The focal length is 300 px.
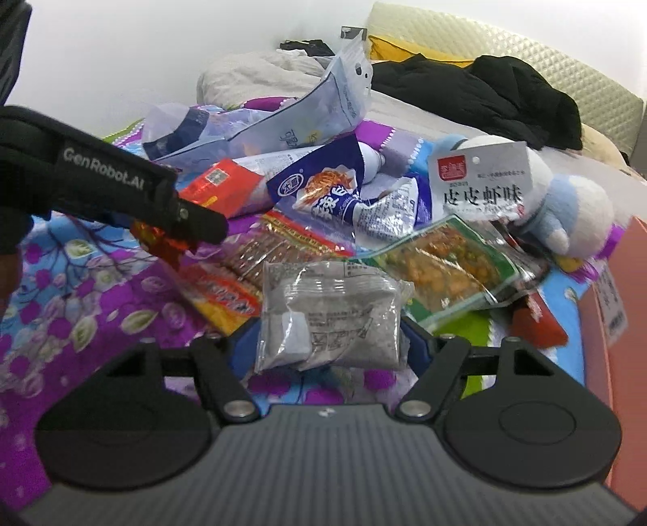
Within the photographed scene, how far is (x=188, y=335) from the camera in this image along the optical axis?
171mm

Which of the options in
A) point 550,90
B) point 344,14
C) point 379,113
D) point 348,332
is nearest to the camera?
point 348,332

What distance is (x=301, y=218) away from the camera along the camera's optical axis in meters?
0.288

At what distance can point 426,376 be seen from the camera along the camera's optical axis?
6.8cm

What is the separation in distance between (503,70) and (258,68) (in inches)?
25.21

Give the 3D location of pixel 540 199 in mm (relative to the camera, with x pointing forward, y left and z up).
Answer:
(263, -228, 55)

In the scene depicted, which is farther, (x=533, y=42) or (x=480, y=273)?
(x=533, y=42)

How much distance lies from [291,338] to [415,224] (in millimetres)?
187

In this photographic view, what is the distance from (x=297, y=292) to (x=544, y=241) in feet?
0.958

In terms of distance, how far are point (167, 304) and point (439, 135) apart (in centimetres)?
45.6

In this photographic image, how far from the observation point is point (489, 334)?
204mm

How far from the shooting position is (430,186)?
31.6 centimetres

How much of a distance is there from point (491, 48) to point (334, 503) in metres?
1.879

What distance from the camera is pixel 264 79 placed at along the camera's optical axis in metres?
0.613

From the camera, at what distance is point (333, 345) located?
4.80 inches

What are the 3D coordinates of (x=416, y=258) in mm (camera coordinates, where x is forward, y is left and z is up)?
(234, -70, -7)

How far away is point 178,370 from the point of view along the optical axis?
0.258 feet

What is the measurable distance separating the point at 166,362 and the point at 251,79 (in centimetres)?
70.3

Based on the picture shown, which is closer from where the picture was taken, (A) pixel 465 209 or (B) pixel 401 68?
(A) pixel 465 209

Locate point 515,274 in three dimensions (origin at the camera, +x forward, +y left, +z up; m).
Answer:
(0.196, -0.142, -0.019)

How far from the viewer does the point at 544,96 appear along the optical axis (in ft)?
1.802

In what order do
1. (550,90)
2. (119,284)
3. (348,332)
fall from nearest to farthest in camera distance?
(348,332) < (119,284) < (550,90)

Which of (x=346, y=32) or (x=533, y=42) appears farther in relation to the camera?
(x=346, y=32)
